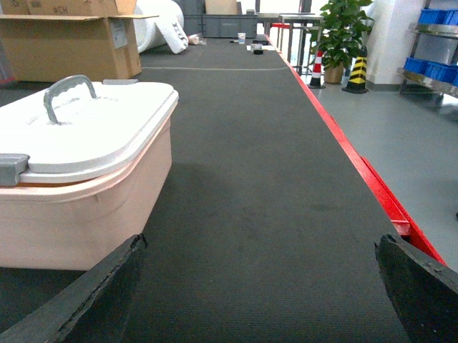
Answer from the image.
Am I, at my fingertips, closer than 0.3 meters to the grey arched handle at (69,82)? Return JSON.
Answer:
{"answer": false}
